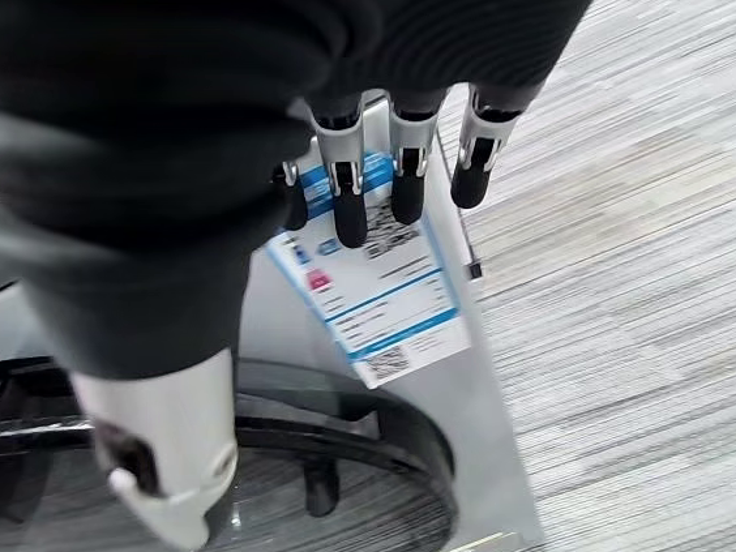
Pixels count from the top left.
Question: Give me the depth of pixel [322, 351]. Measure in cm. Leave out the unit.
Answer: 23.3

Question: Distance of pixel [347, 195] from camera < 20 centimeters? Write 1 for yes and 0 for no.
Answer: 1

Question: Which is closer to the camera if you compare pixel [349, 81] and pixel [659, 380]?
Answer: pixel [349, 81]

